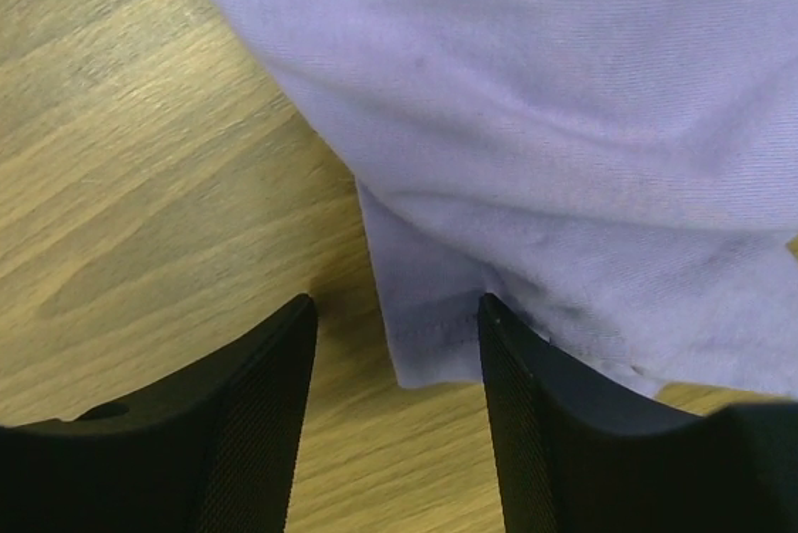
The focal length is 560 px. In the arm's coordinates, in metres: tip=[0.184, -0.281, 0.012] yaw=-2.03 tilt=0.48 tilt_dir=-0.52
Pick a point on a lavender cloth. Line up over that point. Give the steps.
Lavender cloth: at (588, 97)
Where the gripper would land: (395, 297)
Offset right in the picture: about 0.039 m
Offset up in the picture: about 0.056 m
Picture right, in the arm's axes = (cos(yaw), sin(yaw)) = (cos(-2.03), sin(-2.03)) = (-0.443, -0.896)
Picture up, in the arm's axes = (-sin(yaw), cos(yaw)) = (0.896, -0.443)
Move = offset right * picture right + offset up * picture up = 0.039 * (-0.443, -0.896) + 0.056 * (0.896, -0.443) = (0.033, -0.060) m
Goal = tip + move = (0.184, -0.281) + (0.033, -0.060) = (0.217, -0.341) m
Distance to move = sqrt(0.033^2 + (-0.060)^2) = 0.068 m
Lined up to begin with (within 0.02 m)? 0.068 >= 0.02, so no
